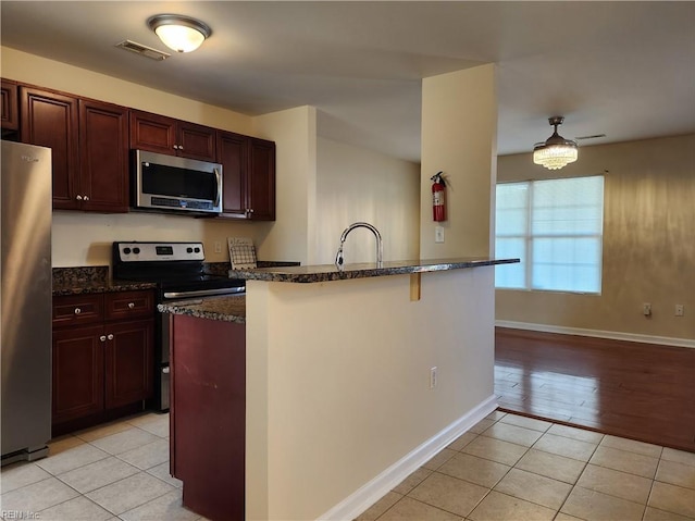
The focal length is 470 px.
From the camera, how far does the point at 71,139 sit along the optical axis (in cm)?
298

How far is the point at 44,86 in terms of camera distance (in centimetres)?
305

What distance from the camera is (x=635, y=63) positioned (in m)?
3.14

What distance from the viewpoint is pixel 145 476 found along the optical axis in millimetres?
2310

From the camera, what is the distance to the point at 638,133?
5118 mm

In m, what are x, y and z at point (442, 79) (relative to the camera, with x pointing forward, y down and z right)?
(3.38, -1.29, 0.68)

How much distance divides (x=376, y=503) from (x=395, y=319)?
80cm

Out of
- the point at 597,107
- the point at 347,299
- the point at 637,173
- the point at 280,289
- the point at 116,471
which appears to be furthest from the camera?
the point at 637,173

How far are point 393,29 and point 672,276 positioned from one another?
15.1ft

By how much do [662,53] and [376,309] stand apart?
2.56m

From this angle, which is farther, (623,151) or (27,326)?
(623,151)

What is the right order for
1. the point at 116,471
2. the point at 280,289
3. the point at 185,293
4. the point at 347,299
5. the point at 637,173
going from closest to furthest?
the point at 280,289 < the point at 347,299 < the point at 116,471 < the point at 185,293 < the point at 637,173

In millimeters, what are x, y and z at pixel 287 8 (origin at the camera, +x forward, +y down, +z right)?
(2383, -1270, -301)

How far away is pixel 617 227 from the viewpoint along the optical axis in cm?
565

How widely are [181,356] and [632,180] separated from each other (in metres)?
5.53

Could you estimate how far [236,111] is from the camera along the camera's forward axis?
4282 millimetres

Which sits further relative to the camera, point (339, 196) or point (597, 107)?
point (339, 196)

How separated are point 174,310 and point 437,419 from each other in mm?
1533

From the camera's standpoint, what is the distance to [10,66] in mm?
2893

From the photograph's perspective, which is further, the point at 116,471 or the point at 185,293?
the point at 185,293

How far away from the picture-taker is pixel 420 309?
240 centimetres

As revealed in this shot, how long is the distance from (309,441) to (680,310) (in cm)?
525

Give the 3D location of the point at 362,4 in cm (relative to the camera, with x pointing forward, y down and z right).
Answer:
(235, -127, 8)
